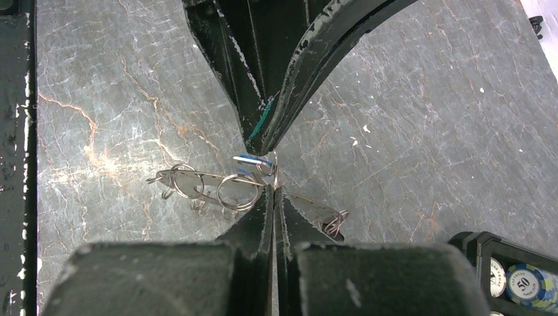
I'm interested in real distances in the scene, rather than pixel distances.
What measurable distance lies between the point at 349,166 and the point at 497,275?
0.187 meters

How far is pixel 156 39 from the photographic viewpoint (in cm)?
32.4

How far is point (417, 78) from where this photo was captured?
0.387 meters

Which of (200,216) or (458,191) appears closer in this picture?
(200,216)

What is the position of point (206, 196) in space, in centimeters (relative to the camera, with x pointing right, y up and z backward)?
(-7.3, -3.8, -28.9)

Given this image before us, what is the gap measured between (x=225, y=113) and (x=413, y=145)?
0.772ft

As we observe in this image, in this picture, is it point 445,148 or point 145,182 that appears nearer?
point 145,182

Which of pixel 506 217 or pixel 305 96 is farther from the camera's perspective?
pixel 506 217

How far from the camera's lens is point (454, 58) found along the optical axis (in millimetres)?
410

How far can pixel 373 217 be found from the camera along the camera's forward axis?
1.052 feet

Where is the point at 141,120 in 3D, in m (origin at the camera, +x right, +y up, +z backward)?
(-0.143, 0.040, -0.297)

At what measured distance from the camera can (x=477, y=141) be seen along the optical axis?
1.243 feet

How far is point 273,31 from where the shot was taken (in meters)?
0.110

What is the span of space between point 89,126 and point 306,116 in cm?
23.2

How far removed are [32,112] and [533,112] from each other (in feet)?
2.073

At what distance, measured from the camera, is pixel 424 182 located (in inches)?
13.63

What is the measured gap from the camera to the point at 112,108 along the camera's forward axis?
0.966 feet

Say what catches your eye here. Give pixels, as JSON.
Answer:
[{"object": "blue key", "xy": [250, 158]}]
